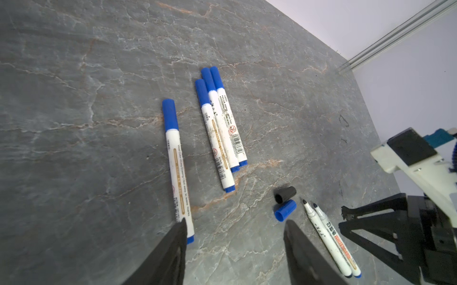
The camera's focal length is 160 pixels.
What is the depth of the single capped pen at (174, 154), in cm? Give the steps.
Physical size ≈ 13.7 cm
Edge pixels: (166, 99), (188, 243)
Apparent size = √((188 − 166)² + (243 − 99)²) = 146 px
Depth = focal length × physical size / apparent size = 160 × 13.7 / 146 = 15.0 cm
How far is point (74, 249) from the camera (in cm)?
11.5
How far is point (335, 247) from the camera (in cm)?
23.9
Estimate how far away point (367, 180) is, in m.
0.393
